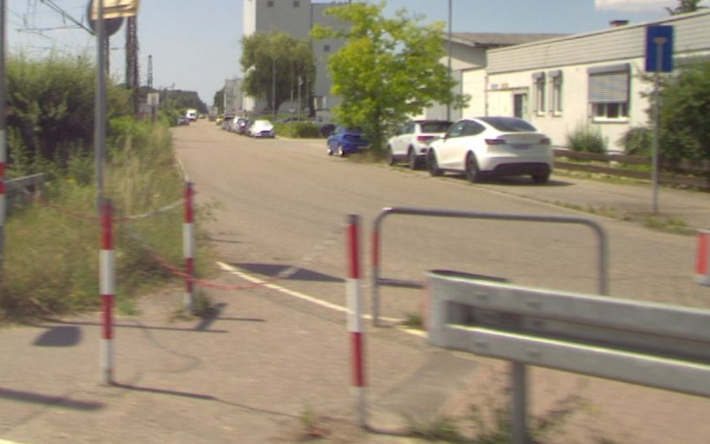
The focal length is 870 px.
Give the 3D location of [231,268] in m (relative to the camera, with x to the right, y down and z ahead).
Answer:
(-1.21, 0.45, 8.55)

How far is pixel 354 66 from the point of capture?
34.6 meters

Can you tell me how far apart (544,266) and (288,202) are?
21.8 feet

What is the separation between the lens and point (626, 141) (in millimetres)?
27455

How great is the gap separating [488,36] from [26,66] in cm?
3498

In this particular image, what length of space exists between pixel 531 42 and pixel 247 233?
38.4 metres

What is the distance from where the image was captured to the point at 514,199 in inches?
744

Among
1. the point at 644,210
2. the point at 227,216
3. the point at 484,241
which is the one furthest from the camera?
the point at 644,210

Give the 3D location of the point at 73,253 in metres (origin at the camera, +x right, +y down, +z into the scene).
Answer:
(-2.34, 0.28, 7.06)

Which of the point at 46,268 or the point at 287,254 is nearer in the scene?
the point at 46,268

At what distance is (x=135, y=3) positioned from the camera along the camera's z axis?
798cm

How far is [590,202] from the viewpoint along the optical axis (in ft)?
60.3

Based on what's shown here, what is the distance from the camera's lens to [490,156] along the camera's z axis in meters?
22.2

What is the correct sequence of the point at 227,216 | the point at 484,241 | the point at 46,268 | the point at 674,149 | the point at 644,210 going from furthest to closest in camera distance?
1. the point at 674,149
2. the point at 644,210
3. the point at 227,216
4. the point at 484,241
5. the point at 46,268

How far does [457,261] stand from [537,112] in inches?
1206

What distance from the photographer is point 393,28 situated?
111 ft

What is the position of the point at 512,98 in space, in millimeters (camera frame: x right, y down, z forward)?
(6977, -5502, 41928)

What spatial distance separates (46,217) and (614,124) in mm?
27755

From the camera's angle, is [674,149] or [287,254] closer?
[287,254]

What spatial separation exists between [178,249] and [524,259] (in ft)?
13.6

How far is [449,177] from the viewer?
25.8m

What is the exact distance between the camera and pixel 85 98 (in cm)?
1485
